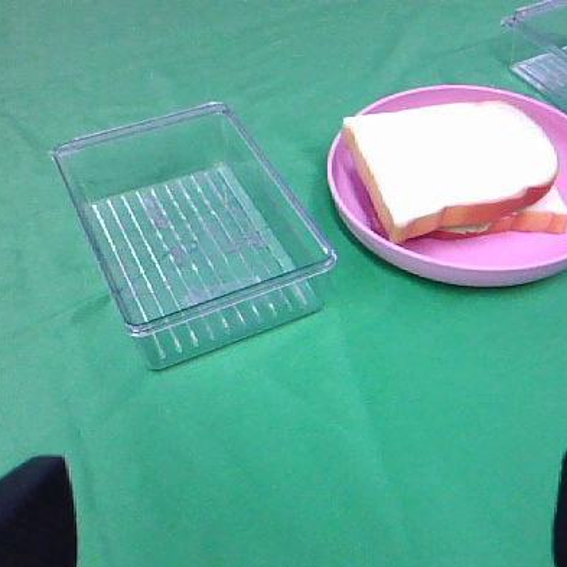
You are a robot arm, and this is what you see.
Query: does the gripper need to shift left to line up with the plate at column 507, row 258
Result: no
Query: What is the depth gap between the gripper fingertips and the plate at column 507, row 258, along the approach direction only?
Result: about 37.5 cm
